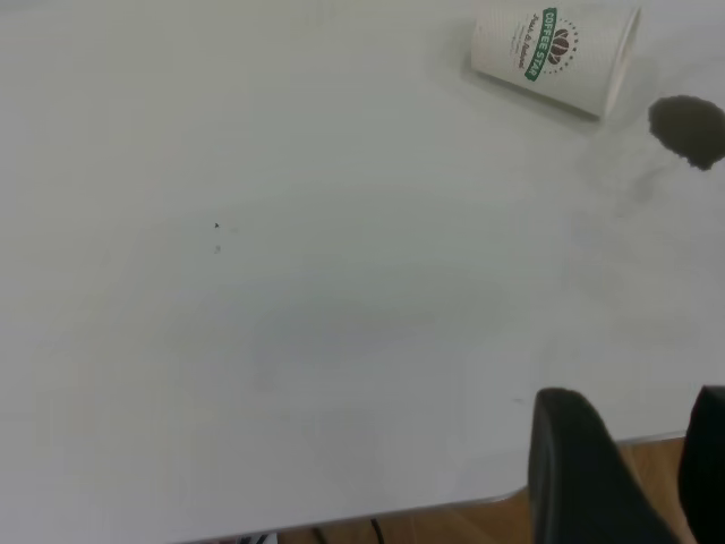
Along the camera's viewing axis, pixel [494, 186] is 0.565 m out.
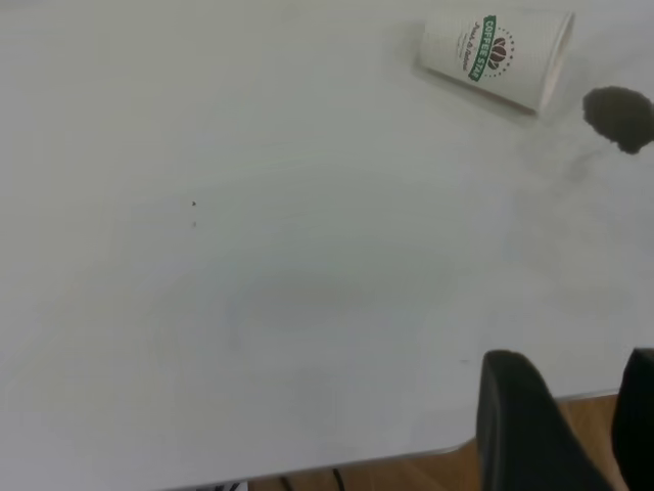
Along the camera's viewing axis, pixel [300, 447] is 0.465 m out.
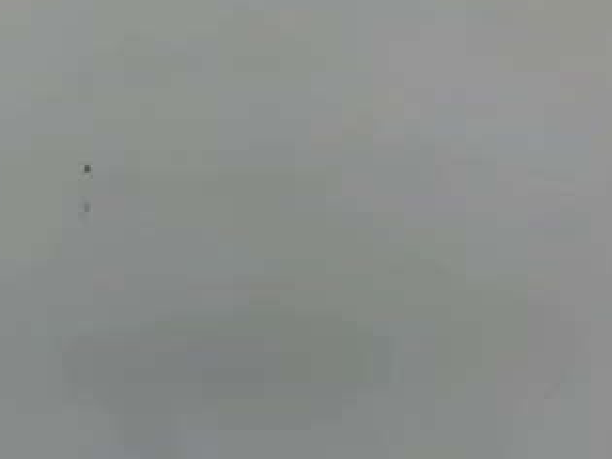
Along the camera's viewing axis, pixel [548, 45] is 0.596 m out.
